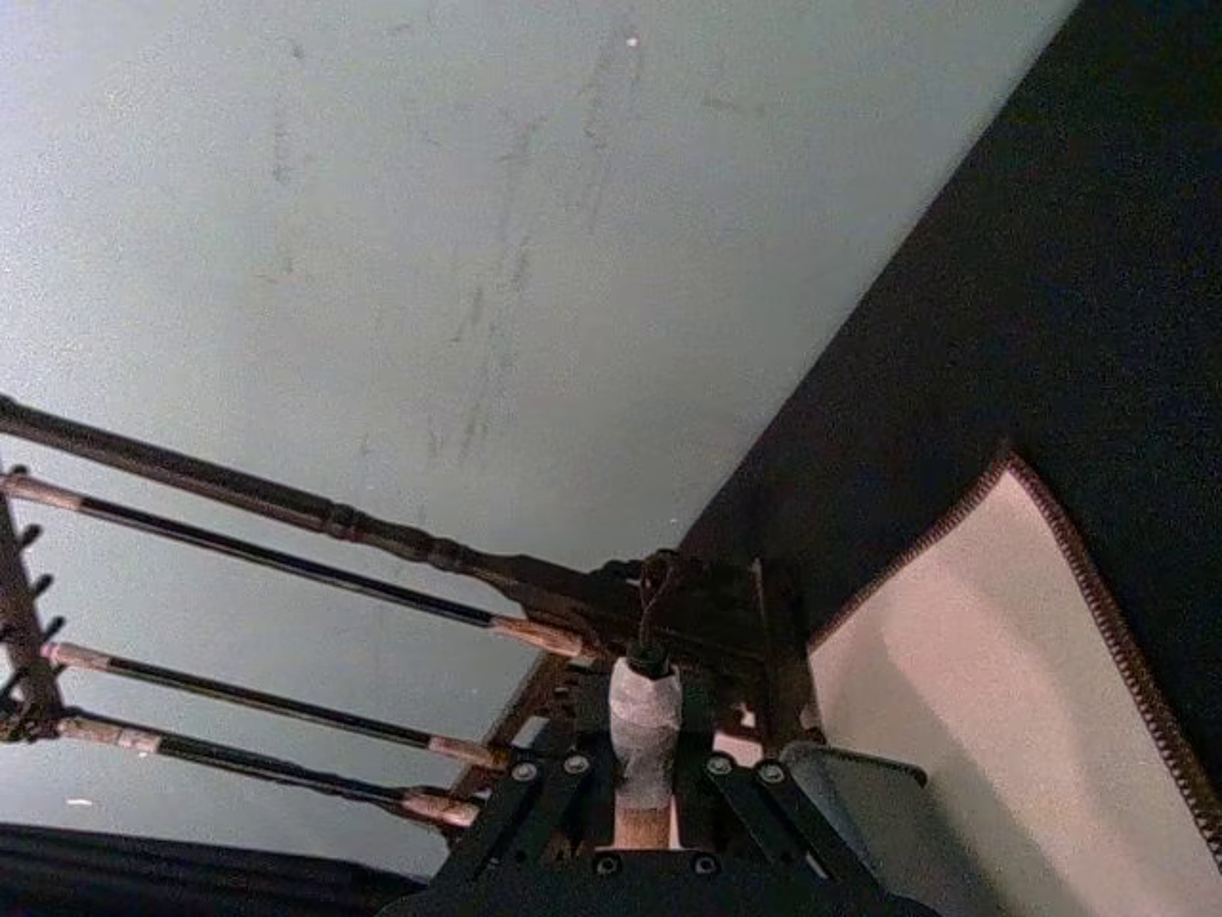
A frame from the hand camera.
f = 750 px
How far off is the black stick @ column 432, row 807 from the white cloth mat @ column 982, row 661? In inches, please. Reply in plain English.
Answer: The distance from the white cloth mat @ column 982, row 661 to the black stick @ column 432, row 807 is 12.9 inches.
